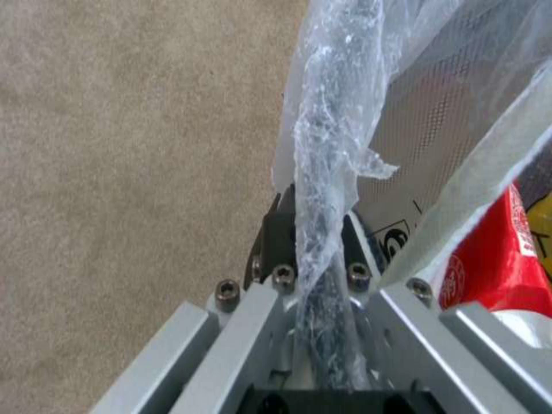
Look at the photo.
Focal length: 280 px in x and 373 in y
measured depth of point (35, 354): 30.7 centimetres
estimated 3D distance, point (35, 354) to point (162, 312): 13.3 centimetres
point (88, 263) → point (356, 246) length: 35.6 centimetres
direct distance point (398, 302)–point (192, 189): 36.6 centimetres
point (162, 312) z distance from camera: 34.9 centimetres
point (31, 112) camera distance: 39.5 centimetres
point (192, 189) farther than point (88, 263) by: 6.3 centimetres
